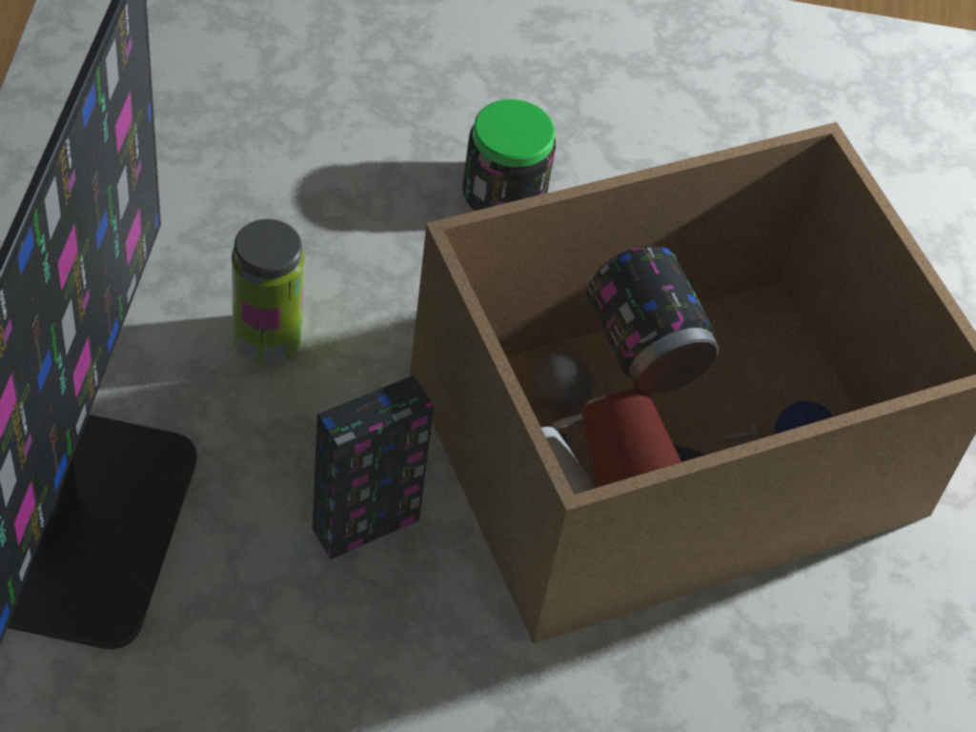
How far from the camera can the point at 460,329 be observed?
5.233ft

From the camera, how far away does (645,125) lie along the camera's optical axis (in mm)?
2005

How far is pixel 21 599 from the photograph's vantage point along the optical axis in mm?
1600

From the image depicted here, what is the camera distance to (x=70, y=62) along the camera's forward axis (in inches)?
77.86

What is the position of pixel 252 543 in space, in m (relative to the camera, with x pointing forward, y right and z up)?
(1.664, -0.206, -0.156)

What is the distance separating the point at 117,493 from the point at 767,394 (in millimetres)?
614

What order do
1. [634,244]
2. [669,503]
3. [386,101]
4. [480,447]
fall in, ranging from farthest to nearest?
1. [386,101]
2. [634,244]
3. [480,447]
4. [669,503]

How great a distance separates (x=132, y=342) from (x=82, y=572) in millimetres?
253

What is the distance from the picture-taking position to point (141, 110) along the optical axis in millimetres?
1566

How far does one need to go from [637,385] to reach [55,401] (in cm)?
48.1

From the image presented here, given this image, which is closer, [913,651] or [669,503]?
[669,503]

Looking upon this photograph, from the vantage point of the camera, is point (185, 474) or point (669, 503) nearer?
point (669, 503)

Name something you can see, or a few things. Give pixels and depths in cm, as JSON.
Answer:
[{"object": "box", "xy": [371, 465], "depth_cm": 157.0}]

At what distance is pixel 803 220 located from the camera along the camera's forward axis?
1813mm

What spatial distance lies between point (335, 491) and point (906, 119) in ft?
2.73

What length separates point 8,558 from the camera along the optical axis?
144.1 cm

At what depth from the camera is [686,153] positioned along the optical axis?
6.518 ft

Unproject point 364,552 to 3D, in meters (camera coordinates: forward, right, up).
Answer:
(1.670, -0.108, -0.164)
